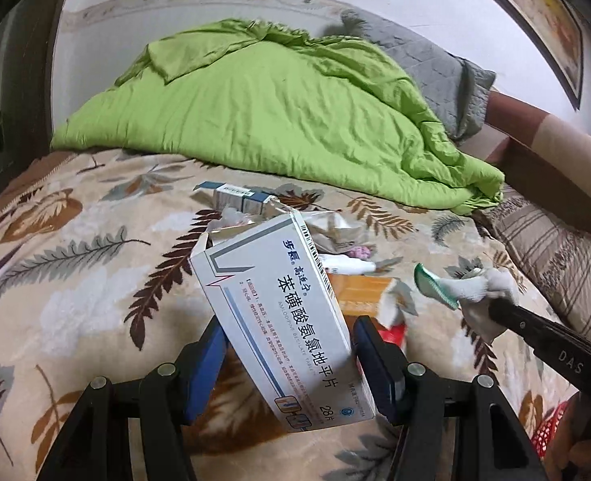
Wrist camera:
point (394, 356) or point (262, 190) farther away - Point (262, 190).
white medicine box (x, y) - (281, 318)
